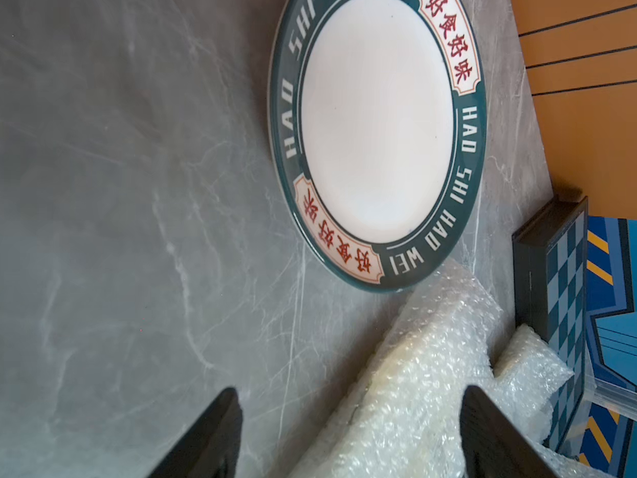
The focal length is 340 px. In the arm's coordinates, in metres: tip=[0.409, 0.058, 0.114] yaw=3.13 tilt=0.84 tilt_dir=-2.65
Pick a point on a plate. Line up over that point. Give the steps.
Plate: at (376, 73)
Going straight down, the gripper lands at: (212, 308)
Error right in the picture ≈ 0.107 m
Error up in the picture ≈ 0.119 m
Picture right, in the arm's axes = (cos(yaw), sin(yaw)) = (cos(3.13), sin(3.13)) = (-1.000, 0.012)
Picture up, in the arm's axes = (-sin(yaw), cos(yaw)) = (-0.012, -1.000)
Move = error right × picture right + error up × picture up = 0.107 × (-1.000, 0.012) + 0.119 × (-0.012, -1.000) = (-0.108, -0.118) m
Goal = tip + move = (0.409, 0.058) + (-0.108, -0.118) = (0.301, -0.060) m
Length of the move = √((-0.108)² + (-0.118)²) = 0.160 m
Lined up to begin with (within 0.02 m)? 0.160 ≥ 0.02, so no
